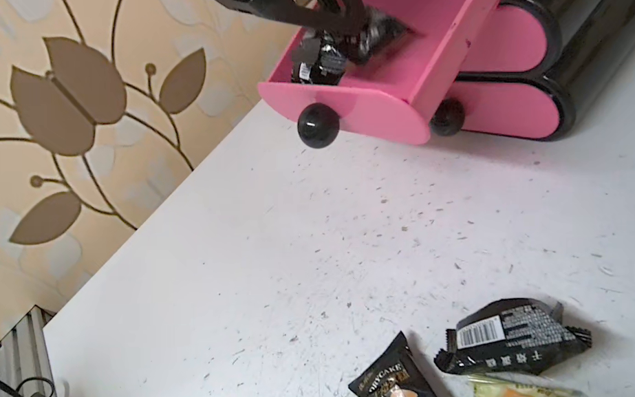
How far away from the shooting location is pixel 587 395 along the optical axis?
259 millimetres

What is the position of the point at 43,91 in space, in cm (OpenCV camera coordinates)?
(-38.6, -13.9, 62.8)

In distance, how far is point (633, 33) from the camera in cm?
40.1

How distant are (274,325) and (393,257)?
0.119 metres

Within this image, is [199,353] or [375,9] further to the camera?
[199,353]

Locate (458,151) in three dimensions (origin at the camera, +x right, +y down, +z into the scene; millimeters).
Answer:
(125, -37, 441)

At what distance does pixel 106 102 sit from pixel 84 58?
0.063m

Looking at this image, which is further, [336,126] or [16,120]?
[16,120]

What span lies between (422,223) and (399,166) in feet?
0.277

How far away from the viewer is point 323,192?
1.646 ft

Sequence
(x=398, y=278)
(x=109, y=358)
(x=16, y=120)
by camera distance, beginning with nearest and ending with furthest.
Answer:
(x=398, y=278) → (x=109, y=358) → (x=16, y=120)

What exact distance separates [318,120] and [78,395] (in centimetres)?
39.9

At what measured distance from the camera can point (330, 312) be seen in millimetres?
384

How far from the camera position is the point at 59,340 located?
0.581m

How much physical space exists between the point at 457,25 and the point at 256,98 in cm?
57.3

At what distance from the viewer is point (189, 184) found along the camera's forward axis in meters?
0.688

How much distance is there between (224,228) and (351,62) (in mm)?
275

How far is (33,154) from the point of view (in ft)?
2.093

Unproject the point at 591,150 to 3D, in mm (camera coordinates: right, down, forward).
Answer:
(201, -31, 372)

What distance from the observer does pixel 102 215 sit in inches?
28.19

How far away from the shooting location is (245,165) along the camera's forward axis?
24.90 inches

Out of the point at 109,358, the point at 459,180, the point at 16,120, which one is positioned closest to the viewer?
the point at 459,180

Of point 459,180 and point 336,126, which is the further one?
point 459,180
